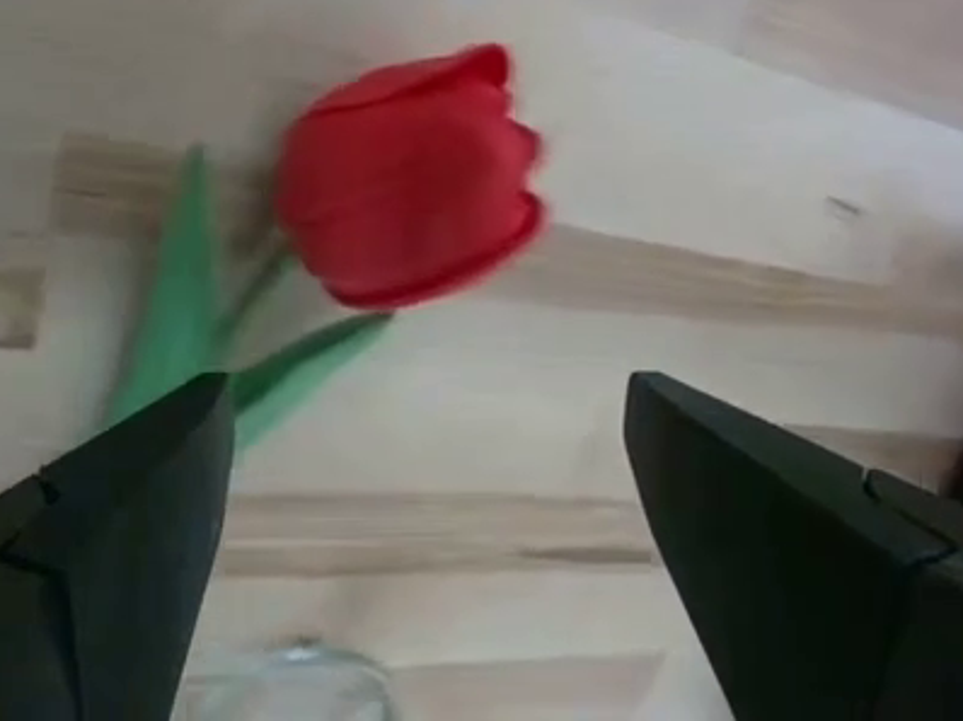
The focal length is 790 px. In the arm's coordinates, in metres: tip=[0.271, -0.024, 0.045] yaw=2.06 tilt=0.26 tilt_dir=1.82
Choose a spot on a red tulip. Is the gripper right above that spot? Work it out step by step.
Red tulip: pixel (412, 177)
Spot straight below the gripper: (392, 319)
Gap right in the picture ≈ 0.003 m
Gap up in the picture ≈ 0.025 m
Picture right, in the arm's axes = (cos(yaw), sin(yaw)) = (cos(2.06), sin(2.06)) = (-0.470, 0.883)
Picture up, in the arm's axes = (-sin(yaw), cos(yaw)) = (-0.883, -0.470)
Move = gap right × picture right + gap up × picture up = 0.003 × (-0.470, 0.883) + 0.025 × (-0.883, -0.470) = (-0.023, -0.009) m
Target = tip + move = (0.271, -0.024) + (-0.023, -0.009) = (0.248, -0.033) m
Length of the move = √((-0.023)² + (-0.009)²) = 0.025 m
Lined up (within 0.02 m)? 0.025 ≥ 0.02, so no
